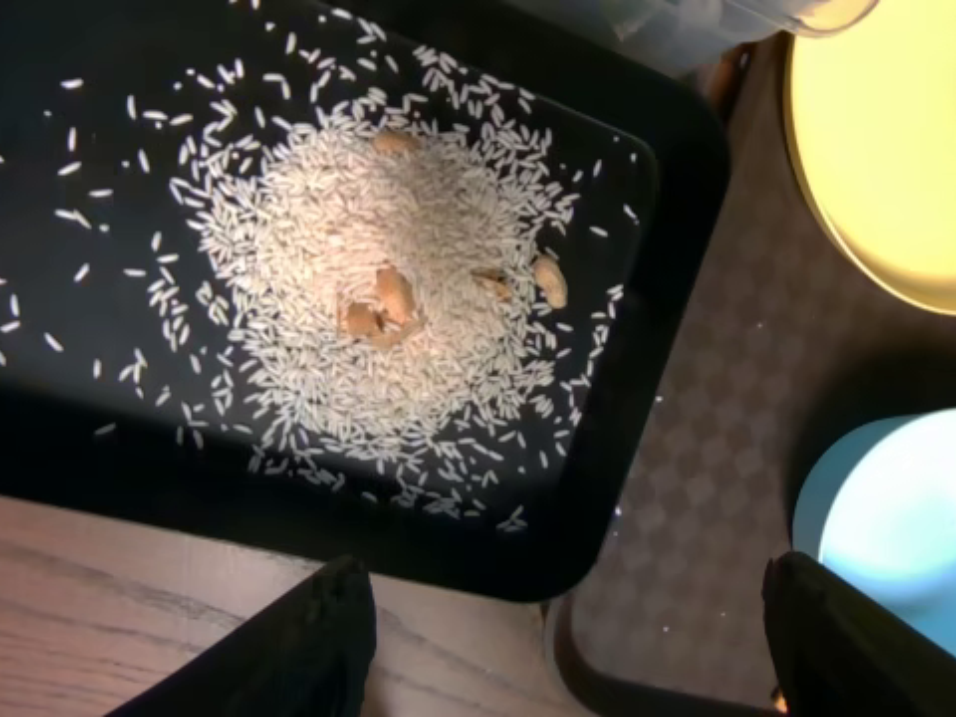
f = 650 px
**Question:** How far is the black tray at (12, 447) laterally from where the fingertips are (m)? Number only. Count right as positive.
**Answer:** -0.178

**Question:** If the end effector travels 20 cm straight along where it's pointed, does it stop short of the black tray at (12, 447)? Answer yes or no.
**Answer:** No.

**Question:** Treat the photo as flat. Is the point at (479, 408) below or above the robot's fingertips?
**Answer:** Above.

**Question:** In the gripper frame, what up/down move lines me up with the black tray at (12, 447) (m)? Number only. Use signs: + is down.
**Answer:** 0.044

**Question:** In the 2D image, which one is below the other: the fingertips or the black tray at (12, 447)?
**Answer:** The fingertips.

